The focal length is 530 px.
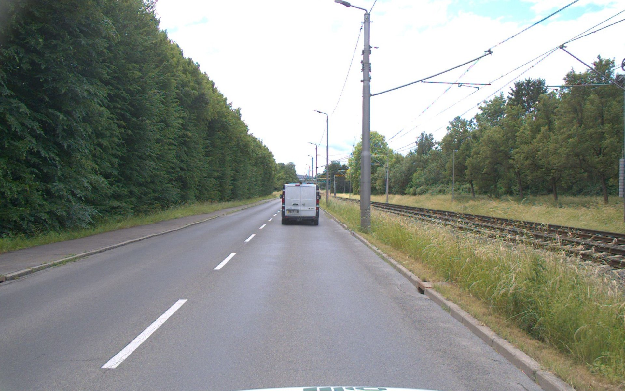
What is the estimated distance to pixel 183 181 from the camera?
40.1 m

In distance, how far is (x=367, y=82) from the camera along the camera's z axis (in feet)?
71.6

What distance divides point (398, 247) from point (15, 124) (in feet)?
37.5

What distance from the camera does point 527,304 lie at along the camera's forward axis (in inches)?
242

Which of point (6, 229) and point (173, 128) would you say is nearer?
point (6, 229)

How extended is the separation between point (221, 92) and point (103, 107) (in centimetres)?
3925

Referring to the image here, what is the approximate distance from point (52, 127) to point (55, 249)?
20.3ft

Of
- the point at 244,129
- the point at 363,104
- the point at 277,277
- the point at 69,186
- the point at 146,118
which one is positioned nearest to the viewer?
the point at 277,277

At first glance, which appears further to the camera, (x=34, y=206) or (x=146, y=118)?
(x=146, y=118)

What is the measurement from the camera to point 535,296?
588 cm

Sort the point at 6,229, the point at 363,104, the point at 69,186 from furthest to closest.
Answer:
the point at 363,104
the point at 69,186
the point at 6,229

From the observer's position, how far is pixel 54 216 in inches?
708

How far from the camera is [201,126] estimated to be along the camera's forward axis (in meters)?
46.0

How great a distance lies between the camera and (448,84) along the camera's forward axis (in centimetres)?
2198

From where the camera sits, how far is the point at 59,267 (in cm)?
1147

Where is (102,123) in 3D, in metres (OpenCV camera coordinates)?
(-9.05, -2.73, 22.06)

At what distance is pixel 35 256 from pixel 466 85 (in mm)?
16956

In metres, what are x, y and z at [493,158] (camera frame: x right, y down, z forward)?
(18.66, -3.37, 55.60)

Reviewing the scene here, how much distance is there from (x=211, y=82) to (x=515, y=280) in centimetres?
4990

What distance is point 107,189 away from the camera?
22451mm

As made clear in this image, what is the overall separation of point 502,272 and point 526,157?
4263 centimetres

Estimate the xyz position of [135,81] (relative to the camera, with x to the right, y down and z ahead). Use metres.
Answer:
(-9.11, -5.26, 26.30)

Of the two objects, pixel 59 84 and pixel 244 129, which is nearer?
pixel 59 84
